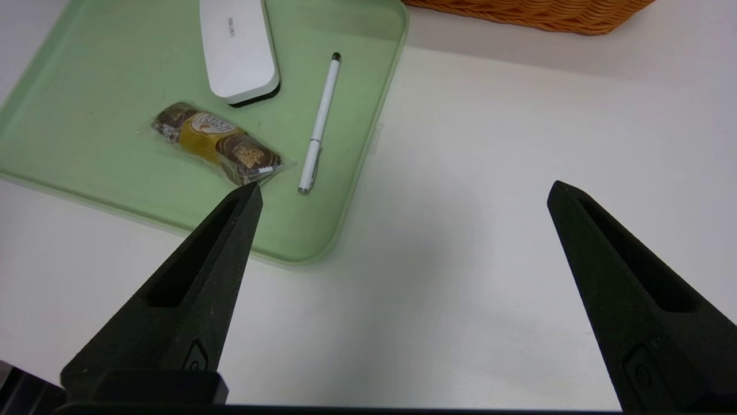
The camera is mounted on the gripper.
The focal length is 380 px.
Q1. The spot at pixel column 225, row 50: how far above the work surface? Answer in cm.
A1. 3.2 centimeters

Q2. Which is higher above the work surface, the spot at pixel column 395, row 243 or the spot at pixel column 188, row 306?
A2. the spot at pixel column 188, row 306

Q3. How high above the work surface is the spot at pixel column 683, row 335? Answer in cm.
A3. 20.8 centimeters

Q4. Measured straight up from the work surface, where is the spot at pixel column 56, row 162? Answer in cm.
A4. 0.0 centimeters

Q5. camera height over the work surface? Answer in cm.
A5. 28.5 centimeters

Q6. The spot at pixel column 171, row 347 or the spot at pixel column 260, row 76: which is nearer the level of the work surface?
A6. the spot at pixel column 260, row 76

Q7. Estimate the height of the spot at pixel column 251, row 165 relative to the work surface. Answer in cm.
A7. 3.2 centimeters

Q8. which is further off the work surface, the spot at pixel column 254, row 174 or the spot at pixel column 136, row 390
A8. the spot at pixel column 136, row 390

